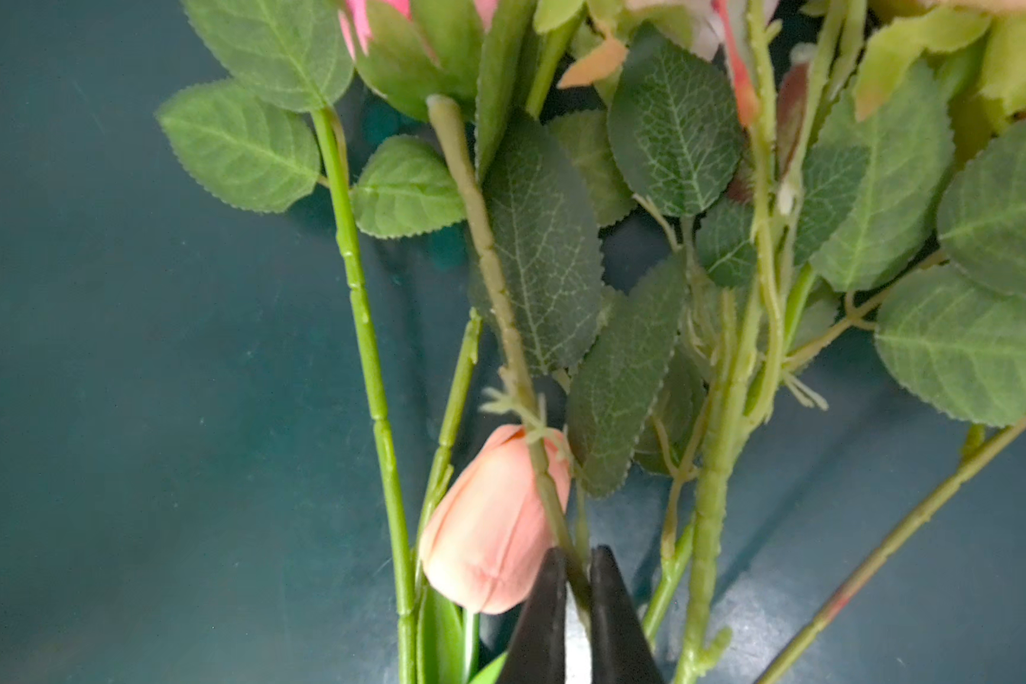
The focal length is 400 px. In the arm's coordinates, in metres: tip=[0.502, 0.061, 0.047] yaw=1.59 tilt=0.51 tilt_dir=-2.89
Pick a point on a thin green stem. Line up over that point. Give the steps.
Thin green stem: pixel (501, 307)
Going straight down, the gripper lands at: (569, 575)
Error right in the image ~ -0.019 m
Error up in the image ~ 0.061 m
Image right, in the arm's axes = (cos(yaw), sin(yaw)) = (cos(1.59), sin(1.59)) = (-0.019, 1.000)
Image up, in the arm's axes = (-sin(yaw), cos(yaw)) = (-1.000, -0.019)
Move = error right * image right + error up * image up = -0.019 * (-0.019, 1.000) + 0.061 * (-1.000, -0.019) = (-0.061, -0.020) m
Goal = tip + move = (0.502, 0.061) + (-0.061, -0.020) = (0.441, 0.041) m
Distance to move = sqrt((-0.061)**2 + (-0.020)**2) = 0.064 m
Already lined up (within 0.02 m)? 0.064 >= 0.02, so no
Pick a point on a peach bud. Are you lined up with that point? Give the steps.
Peach bud: pixel (493, 523)
Going straight down, the gripper lands at: (569, 575)
Error right in the image ~ -0.019 m
Error up in the image ~ 0.010 m
Image right, in the arm's axes = (cos(yaw), sin(yaw)) = (cos(1.59), sin(1.59)) = (-0.019, 1.000)
Image up, in the arm's axes = (-sin(yaw), cos(yaw)) = (-1.000, -0.019)
Move = error right * image right + error up * image up = -0.019 * (-0.019, 1.000) + 0.010 * (-1.000, -0.019) = (-0.010, -0.019) m
Goal = tip + move = (0.502, 0.061) + (-0.010, -0.019) = (0.492, 0.042) m
Distance to move = sqrt((-0.010)**2 + (-0.019)**2) = 0.021 m
Lined up (within 0.02 m)? 0.021 >= 0.02, so no
